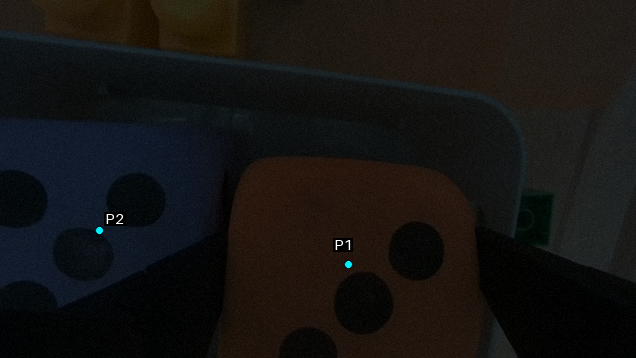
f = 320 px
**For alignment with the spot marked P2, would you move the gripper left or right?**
Left, as far as I can tell.

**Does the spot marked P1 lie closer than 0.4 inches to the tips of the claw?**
No

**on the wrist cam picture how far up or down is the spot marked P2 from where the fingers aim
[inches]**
A correction of 0.3 inches up.

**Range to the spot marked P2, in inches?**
Somewhere near 3.9 inches.

